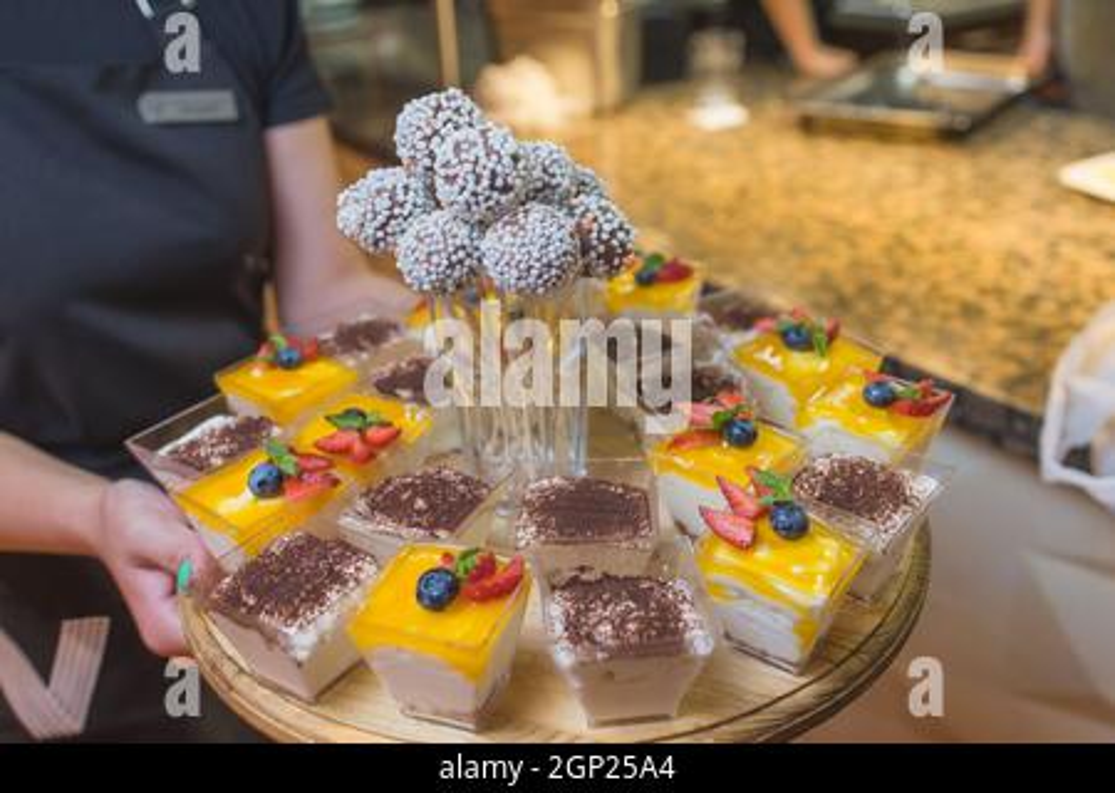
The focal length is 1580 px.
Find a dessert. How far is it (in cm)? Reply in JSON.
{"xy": [774, 571], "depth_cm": 62.4}
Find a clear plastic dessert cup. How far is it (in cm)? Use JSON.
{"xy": [630, 635], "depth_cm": 60.8}
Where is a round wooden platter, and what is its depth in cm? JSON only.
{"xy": [556, 707], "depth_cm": 62.6}
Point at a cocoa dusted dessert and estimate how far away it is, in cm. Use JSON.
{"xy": [296, 610], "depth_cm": 63.3}
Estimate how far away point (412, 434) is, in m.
0.731
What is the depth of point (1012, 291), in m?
0.900
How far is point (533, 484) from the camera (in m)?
0.693
